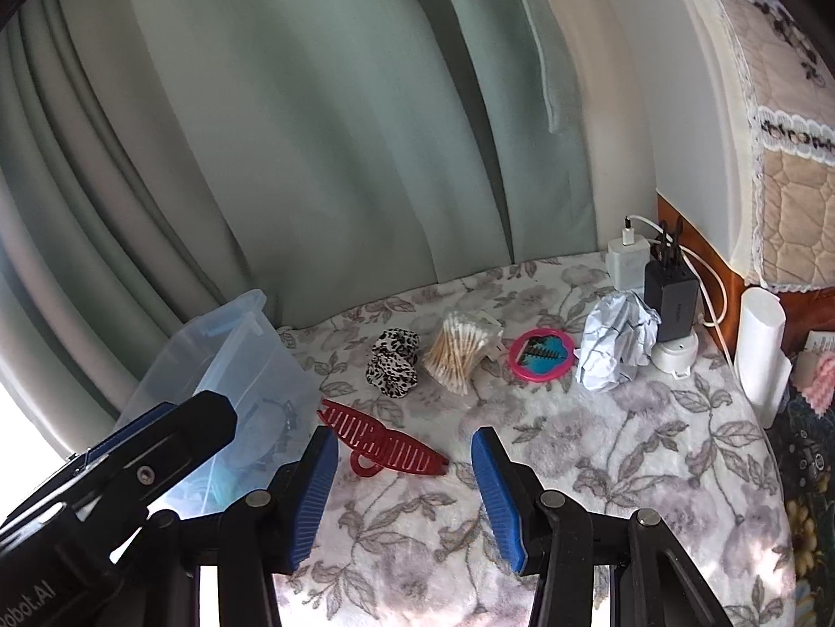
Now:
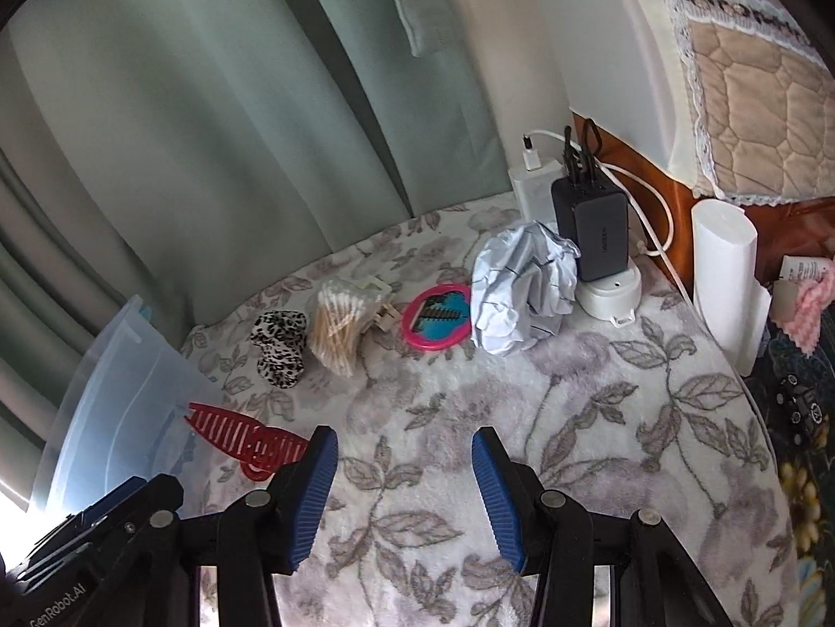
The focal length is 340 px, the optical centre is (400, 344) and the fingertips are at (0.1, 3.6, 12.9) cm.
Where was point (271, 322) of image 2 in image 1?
[395, 338]
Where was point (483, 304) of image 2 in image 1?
[592, 351]
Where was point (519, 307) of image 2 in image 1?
[617, 357]
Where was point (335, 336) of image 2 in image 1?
[457, 359]
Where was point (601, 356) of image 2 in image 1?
[664, 400]
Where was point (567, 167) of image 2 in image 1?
[659, 253]
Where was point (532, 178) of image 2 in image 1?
[627, 252]
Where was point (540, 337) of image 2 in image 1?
[621, 381]
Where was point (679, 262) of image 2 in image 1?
[727, 333]
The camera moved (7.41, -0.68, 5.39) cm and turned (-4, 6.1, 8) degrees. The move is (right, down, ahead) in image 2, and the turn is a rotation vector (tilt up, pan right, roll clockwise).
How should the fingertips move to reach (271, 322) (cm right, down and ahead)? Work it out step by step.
In image 1: (395, 338)
Lens distortion: too large to triangulate
Estimated depth ≈ 30.0 cm
Right of the camera ≈ -12.0 cm
Down from the camera ≈ -2.0 cm
Offset = (right, down, depth) − fingertips = (-12.0, -2.0, 30.0) − (0.1, 3.6, 12.9) = (-12.1, -5.6, 17.1) cm
Between the fingers? no
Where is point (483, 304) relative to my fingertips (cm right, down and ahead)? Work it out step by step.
In image 1: (592, 351)
Lens distortion: too large to triangulate
Estimated depth ≈ 19.8 cm
Right of the camera ≈ 5.0 cm
Down from the camera ≈ -2.4 cm
Offset = (right, down, depth) − fingertips = (5.0, -2.4, 19.8) − (0.1, 3.6, 12.9) = (4.9, -6.0, 6.9) cm
Between the fingers? no
